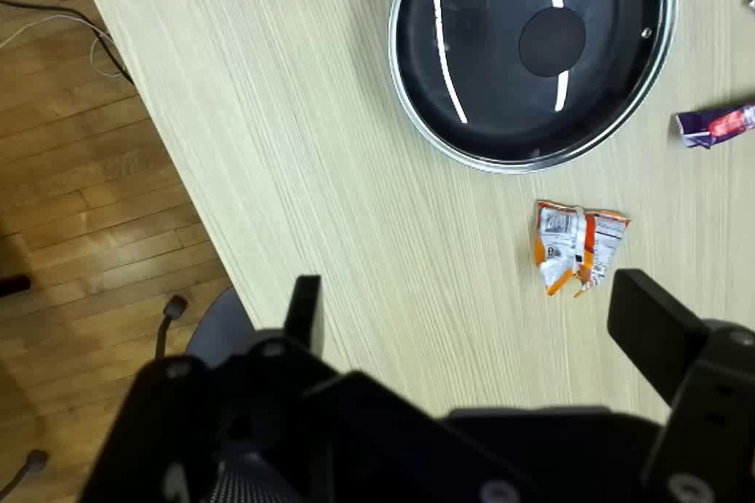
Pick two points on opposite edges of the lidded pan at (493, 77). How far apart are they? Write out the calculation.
Actual span ≈ 27.4 cm
Edge pixels: (392, 74), (657, 74)
Span in the image = 657 - 392 = 265 px
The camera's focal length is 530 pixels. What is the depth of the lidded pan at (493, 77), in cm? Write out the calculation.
Depth = focal length * actual span / span in the image = 530 * 27.4 / 265 = 54.8 cm
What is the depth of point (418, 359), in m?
0.755
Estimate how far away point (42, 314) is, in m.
1.526
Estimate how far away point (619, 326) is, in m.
0.156
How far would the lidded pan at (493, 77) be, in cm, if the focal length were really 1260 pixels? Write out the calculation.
Depth = focal length * actual span / span in the image = 1260 * 27.4 / 265 = 130.3 cm
